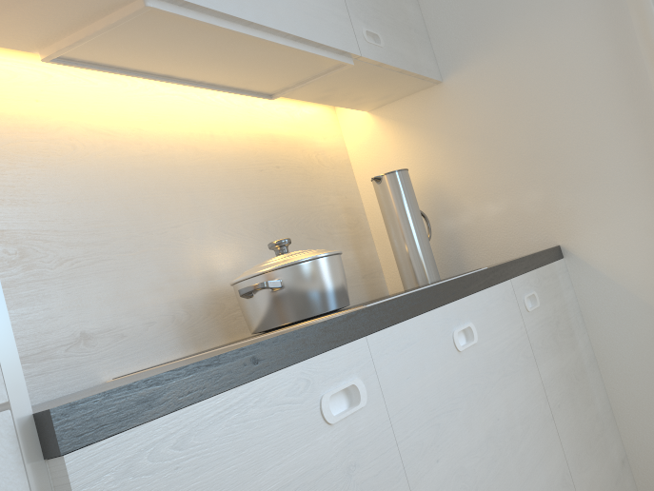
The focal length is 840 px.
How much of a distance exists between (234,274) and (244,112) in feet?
1.64

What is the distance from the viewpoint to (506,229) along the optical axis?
2575 millimetres

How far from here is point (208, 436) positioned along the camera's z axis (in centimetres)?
90

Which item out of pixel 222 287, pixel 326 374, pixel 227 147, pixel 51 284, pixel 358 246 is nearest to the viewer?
pixel 326 374

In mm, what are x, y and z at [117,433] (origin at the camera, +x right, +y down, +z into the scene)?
(-193, 174, 808)

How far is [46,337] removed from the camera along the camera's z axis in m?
1.53

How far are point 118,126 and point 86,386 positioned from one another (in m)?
0.58

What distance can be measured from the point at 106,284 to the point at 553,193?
140cm

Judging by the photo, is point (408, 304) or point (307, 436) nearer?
point (307, 436)

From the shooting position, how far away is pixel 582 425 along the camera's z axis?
2138 mm

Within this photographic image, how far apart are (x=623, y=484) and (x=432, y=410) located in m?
1.20

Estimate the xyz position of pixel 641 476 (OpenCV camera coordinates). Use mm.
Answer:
(919, 675, 2440)

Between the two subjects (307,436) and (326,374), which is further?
(326,374)

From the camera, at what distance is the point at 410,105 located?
8.84 feet

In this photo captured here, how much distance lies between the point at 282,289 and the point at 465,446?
1.82 feet

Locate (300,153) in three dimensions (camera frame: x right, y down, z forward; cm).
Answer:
(-8, -28, 252)

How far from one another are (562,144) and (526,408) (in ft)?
3.21

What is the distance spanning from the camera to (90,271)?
1.66 m

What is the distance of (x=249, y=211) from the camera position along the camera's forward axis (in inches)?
86.5

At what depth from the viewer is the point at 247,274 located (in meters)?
1.86

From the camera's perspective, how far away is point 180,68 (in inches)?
70.9

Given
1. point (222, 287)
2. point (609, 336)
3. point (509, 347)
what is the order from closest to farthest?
point (509, 347)
point (222, 287)
point (609, 336)

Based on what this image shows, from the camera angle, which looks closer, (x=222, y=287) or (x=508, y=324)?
(x=508, y=324)
